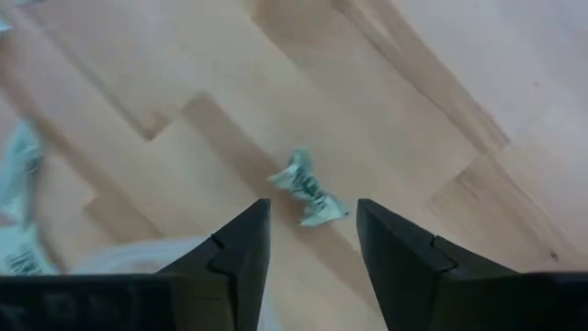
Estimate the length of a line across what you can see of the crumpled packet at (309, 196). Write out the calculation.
True span ≈ 3.7 cm
Edges: (287, 164), (327, 222)
Apparent span = √((327 - 287)² + (222 - 164)²) = 70 px
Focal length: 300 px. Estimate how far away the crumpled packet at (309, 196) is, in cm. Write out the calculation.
Distance = focal length · true span / apparent span = 300 · 3.7 / 70 = 15.9 cm
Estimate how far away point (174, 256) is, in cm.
17.0
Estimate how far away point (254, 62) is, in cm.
15.8
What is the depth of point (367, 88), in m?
0.156
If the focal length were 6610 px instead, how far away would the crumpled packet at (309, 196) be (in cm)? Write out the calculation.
Distance = focal length · true span / apparent span = 6610 · 3.7 / 70 = 349.4 cm
